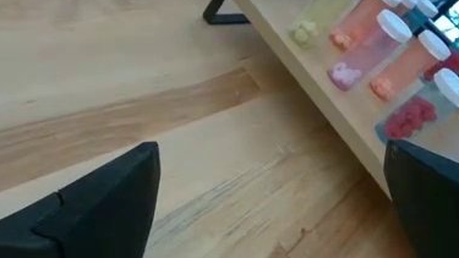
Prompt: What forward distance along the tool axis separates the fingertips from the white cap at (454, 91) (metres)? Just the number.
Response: 0.138

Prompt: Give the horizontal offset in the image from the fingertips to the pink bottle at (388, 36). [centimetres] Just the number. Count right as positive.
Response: 9.3

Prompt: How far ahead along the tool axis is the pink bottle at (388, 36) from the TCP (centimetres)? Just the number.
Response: 16.9

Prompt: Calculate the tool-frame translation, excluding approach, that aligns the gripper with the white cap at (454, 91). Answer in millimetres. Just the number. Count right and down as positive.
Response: (127, 30)

